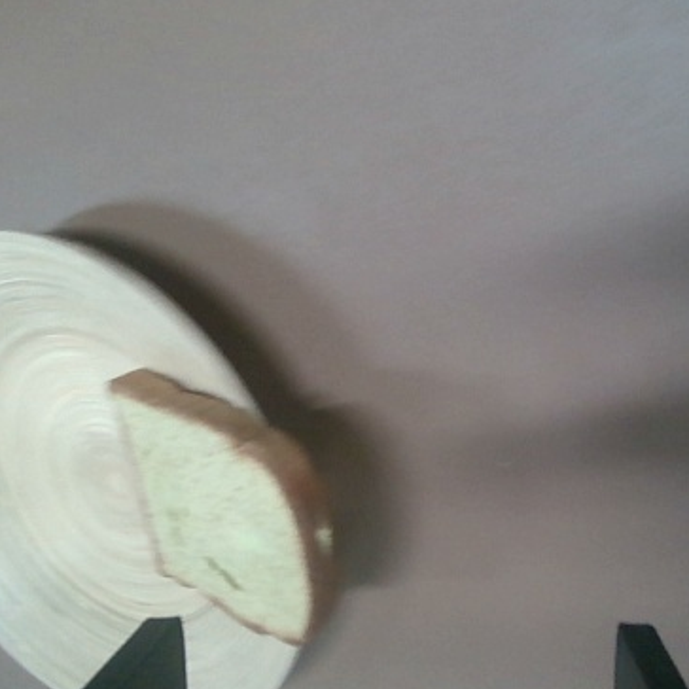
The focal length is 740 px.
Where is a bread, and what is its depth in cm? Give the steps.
Location: (233, 498)
Endpoints: (203, 394), (269, 633)
Apparent span = √((269 − 203)² + (633 − 394)²) = 248 px
Physical span ≈ 11.5 cm
Depth = focal length × physical span ÷ apparent span = 740 × 11.5 ÷ 248 = 34.3 cm
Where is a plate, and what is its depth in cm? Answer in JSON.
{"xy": [6, 332], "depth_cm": 40.5}
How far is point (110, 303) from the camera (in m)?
0.354
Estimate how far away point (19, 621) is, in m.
0.467
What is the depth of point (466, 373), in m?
0.323
